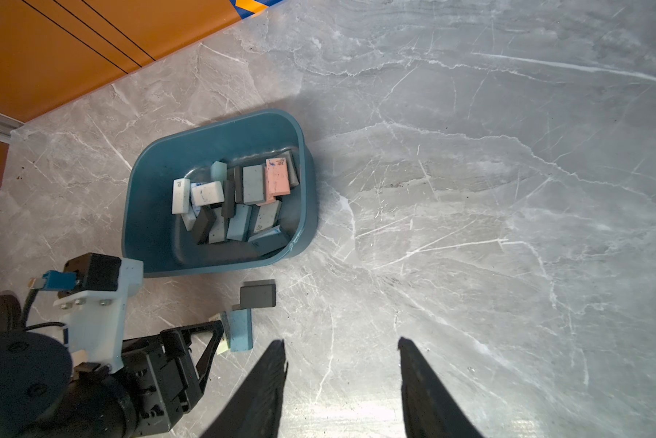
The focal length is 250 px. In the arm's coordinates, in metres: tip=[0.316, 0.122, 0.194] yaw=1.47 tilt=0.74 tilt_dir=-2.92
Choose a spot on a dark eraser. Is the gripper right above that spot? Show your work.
Dark eraser: pixel (256, 295)
Spot straight below the gripper: (391, 304)
Offset right in the image ≈ -0.160 m
Offset up in the image ≈ 0.005 m
Image right, in the arm's axes = (cos(yaw), sin(yaw)) = (cos(1.47), sin(1.47)) = (0.101, 0.995)
Image up, in the arm's axes = (-sin(yaw), cos(yaw)) = (-0.995, 0.101)
Move = offset right × image right + offset up × image up = -0.160 × (0.101, 0.995) + 0.005 × (-0.995, 0.101) = (-0.021, -0.159) m
Target = tip + move = (0.316, 0.122) + (-0.021, -0.159) = (0.295, -0.037) m
Length of the move = √((-0.021)² + (-0.159)²) = 0.160 m
Lined up (within 0.02 m)? 0.160 ≥ 0.02, so no
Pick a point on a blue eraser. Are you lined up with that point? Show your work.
Blue eraser: pixel (270, 239)
Spot straight below the gripper: (391, 304)
Offset right in the image ≈ -0.137 m
Offset up in the image ≈ 0.067 m
Image right, in the arm's axes = (cos(yaw), sin(yaw)) = (cos(1.47), sin(1.47)) = (0.101, 0.995)
Image up, in the arm's axes = (-sin(yaw), cos(yaw)) = (-0.995, 0.101)
Move = offset right × image right + offset up × image up = -0.137 × (0.101, 0.995) + 0.067 × (-0.995, 0.101) = (-0.081, -0.130) m
Target = tip + move = (0.316, 0.122) + (-0.081, -0.130) = (0.235, -0.008) m
Length of the move = √((-0.081)² + (-0.130)²) = 0.153 m
Lined up (within 0.02 m)? 0.153 ≥ 0.02, so no
